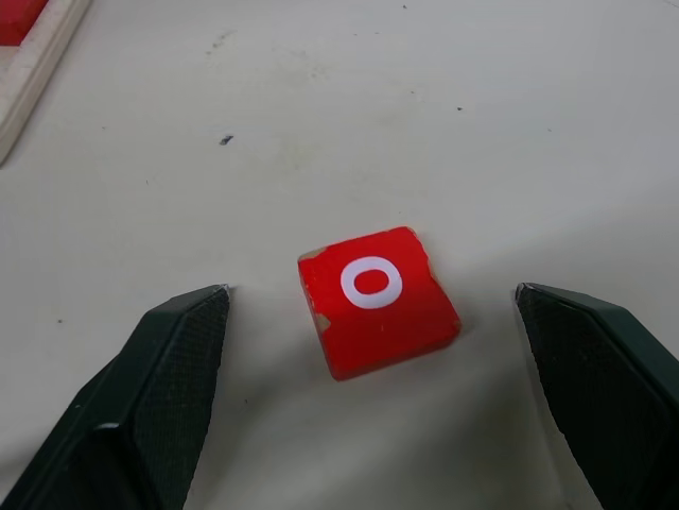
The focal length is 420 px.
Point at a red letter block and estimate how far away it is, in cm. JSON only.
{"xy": [383, 312], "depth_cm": 9.5}
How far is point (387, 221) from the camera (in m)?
0.120
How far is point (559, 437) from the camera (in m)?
0.089
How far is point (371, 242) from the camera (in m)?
0.106
